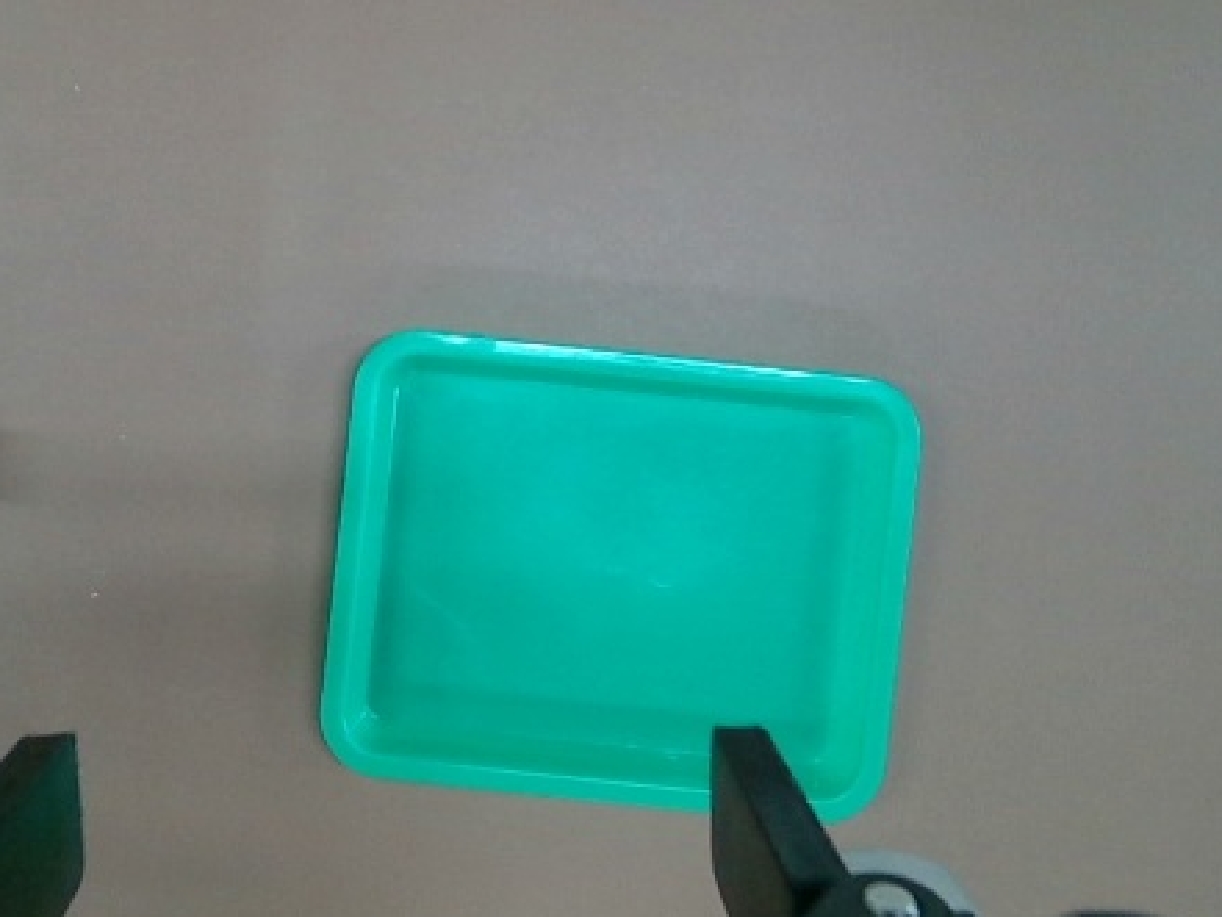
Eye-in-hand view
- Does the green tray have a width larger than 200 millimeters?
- Yes
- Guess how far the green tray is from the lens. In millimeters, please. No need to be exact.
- 651 millimeters
